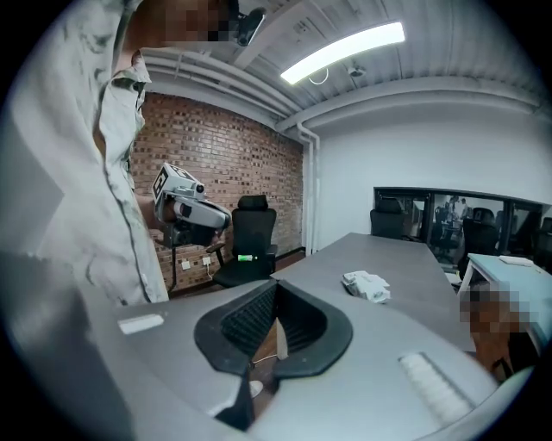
Seen from the camera, pixel (243, 270) lies at a depth of 1.13 m.
Looking through the camera, pixel (274, 127) is about 1.93 m away.
The image puts pixel (198, 171) at a depth of 1.27 m.
